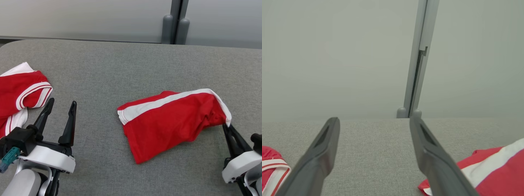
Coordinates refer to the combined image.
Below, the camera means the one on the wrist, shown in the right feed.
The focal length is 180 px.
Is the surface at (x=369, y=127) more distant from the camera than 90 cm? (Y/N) N
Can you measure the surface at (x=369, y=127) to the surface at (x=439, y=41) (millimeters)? 456 mm
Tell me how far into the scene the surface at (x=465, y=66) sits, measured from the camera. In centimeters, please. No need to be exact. 75 cm
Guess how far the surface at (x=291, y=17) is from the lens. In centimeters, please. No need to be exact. 57 cm
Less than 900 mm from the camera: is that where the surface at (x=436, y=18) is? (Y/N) Y
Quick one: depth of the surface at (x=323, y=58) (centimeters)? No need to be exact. 64 cm
